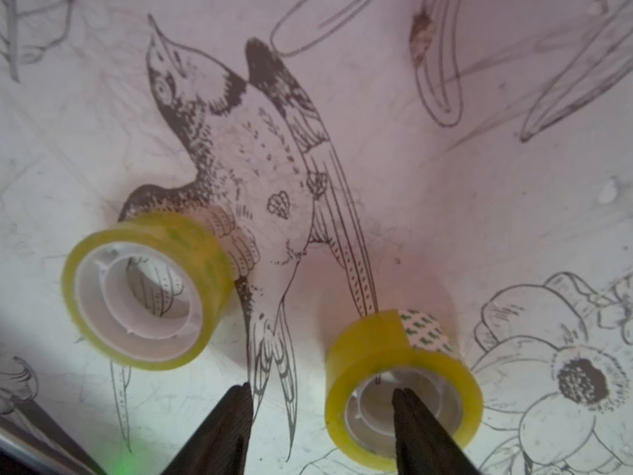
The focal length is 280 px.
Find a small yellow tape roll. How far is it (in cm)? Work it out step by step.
Position in the image: (393, 350)
Opposite edges: (325, 412), (464, 365)
Apparent span = √((464 - 325)² + (412 - 365)²) = 147 px
Actual span ≈ 4.1 cm
Depth = focal length × actual span / apparent span = 280 × 4.1 / 147 = 7.8 cm
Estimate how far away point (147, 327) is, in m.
0.089
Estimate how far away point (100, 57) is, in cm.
7.5
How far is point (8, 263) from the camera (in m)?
0.095
